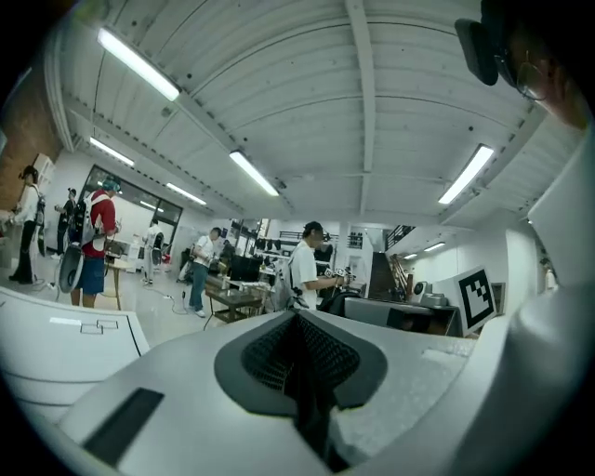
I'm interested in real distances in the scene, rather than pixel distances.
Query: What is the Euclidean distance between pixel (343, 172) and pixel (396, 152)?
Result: Approximately 0.91 meters.
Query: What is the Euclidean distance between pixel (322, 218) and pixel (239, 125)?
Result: Approximately 2.89 meters.
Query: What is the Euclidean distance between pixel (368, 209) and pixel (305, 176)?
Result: Approximately 1.98 meters.
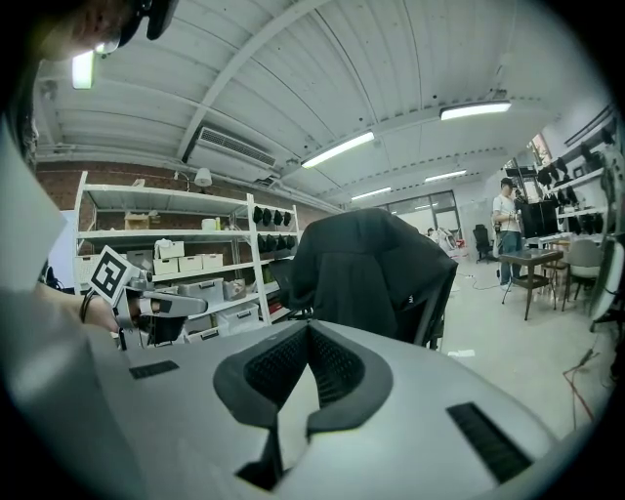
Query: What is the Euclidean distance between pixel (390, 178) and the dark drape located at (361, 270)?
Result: Approximately 4.25 meters.
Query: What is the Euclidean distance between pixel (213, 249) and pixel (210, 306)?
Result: Approximately 0.98 meters.
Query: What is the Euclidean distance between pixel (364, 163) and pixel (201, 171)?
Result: Approximately 3.27 meters.
